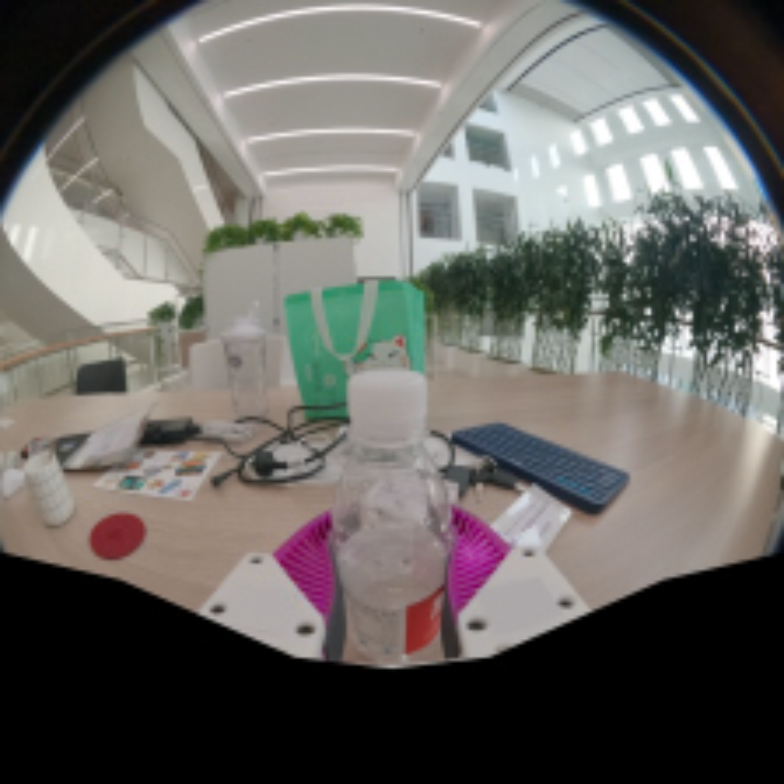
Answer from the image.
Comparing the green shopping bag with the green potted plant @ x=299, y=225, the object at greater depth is the green potted plant.
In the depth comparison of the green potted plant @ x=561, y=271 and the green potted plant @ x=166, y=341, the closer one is the green potted plant @ x=561, y=271.
